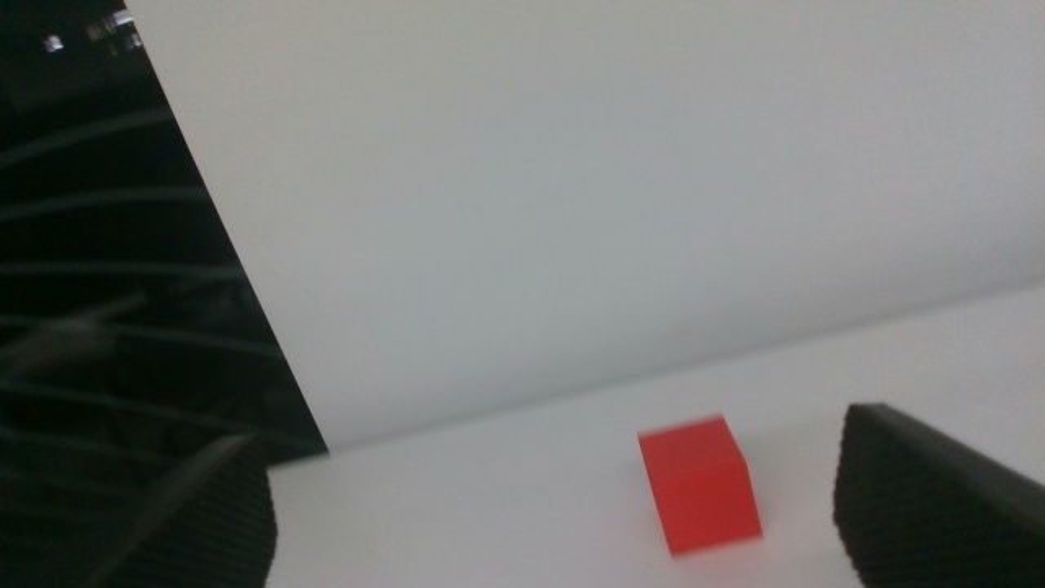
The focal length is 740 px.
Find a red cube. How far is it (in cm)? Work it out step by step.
Pixel: (702, 484)
Edge pixels: (685, 424), (716, 546)
Size in the image = √((716 − 685)² + (546 − 424)²) = 126 px
Physical size ≈ 6.6 cm
Depth = focal length × physical size ÷ size in the image = 740 × 6.6 ÷ 126 = 38.8 cm
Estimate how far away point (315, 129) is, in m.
0.554
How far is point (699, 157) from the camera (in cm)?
56.0
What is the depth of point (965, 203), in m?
0.567
